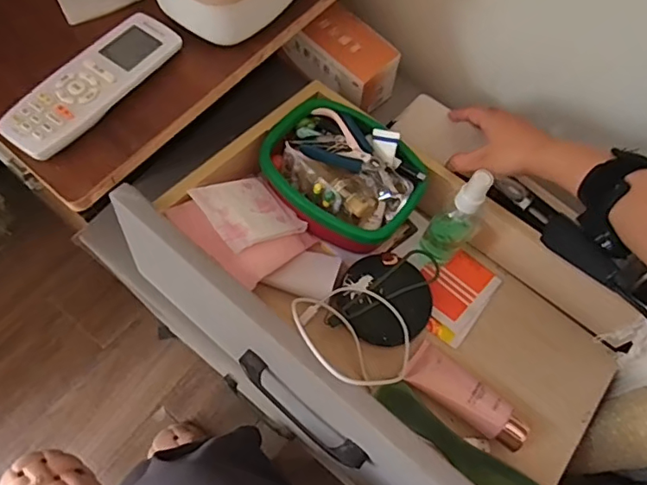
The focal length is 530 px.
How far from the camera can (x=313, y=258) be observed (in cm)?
52.8

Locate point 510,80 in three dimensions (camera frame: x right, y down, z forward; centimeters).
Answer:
(22.0, -19.0, 61.8)

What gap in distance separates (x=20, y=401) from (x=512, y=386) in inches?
33.01

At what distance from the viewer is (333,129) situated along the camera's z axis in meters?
0.54

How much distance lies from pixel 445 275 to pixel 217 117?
309 millimetres

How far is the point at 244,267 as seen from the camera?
0.46 m

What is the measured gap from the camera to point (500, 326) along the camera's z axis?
53.6 cm

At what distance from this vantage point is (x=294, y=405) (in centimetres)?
44.5

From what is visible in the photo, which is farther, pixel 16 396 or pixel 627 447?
pixel 16 396

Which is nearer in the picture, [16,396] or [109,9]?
[109,9]

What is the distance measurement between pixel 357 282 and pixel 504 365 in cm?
16.8

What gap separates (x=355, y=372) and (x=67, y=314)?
0.72 meters

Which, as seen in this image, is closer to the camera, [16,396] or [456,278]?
[456,278]

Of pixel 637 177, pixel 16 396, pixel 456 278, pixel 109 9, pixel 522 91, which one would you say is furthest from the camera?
pixel 16 396

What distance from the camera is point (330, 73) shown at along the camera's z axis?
1.945ft

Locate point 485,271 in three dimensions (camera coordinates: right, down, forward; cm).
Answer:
(17.3, 3.1, 56.1)

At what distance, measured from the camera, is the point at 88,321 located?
99.7 centimetres

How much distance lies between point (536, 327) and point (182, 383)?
2.154 ft

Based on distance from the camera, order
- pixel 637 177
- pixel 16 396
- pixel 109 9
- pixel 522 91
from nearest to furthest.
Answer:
pixel 637 177 → pixel 109 9 → pixel 522 91 → pixel 16 396

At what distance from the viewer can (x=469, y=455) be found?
1.526 ft

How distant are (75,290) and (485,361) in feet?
2.66

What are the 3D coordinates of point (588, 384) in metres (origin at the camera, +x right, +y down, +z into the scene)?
(0.263, 0.141, 0.522)

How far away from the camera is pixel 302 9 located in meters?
0.50
